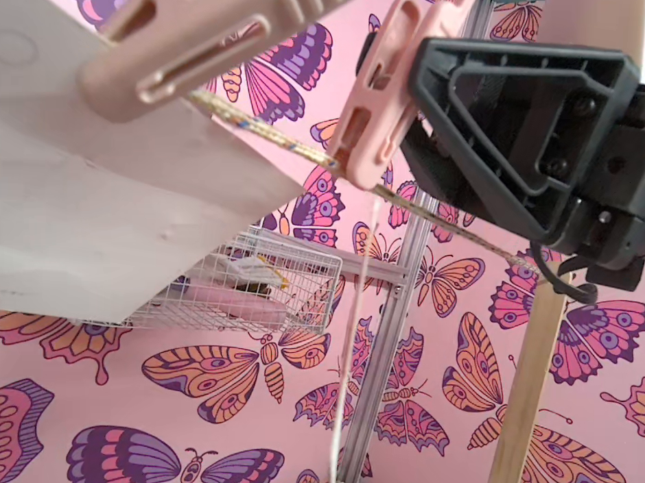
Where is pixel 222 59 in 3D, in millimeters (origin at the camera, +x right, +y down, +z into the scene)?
(-19, -33, 90)

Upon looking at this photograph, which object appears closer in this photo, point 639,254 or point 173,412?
point 639,254

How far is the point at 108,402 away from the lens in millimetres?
528

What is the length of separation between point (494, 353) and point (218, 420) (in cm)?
47.3

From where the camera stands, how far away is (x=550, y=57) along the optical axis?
0.15 metres

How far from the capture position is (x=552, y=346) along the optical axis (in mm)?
433

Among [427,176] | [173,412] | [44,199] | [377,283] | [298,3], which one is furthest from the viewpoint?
[377,283]

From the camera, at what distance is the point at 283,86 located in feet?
2.06

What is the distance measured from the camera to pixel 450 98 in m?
0.14

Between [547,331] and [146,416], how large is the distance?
469 millimetres

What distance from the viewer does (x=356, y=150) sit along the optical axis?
0.484 feet

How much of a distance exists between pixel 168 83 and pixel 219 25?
0.02 meters

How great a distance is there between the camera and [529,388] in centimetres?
44.0

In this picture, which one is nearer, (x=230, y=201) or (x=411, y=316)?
(x=230, y=201)

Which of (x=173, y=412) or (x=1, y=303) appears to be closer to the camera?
(x=1, y=303)

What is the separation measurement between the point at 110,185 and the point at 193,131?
0.03 meters

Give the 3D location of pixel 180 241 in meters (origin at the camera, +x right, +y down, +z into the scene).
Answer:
(-0.046, 0.000, 0.151)

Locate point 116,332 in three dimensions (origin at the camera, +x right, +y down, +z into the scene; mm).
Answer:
(-230, 97, 521)

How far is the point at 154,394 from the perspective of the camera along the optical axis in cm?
57.2

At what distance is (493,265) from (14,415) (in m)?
0.72

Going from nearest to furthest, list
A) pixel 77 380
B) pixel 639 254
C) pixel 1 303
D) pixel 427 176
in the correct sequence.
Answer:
pixel 1 303
pixel 427 176
pixel 639 254
pixel 77 380

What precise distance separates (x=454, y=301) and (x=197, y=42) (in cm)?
82.6

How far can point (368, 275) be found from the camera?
0.81m
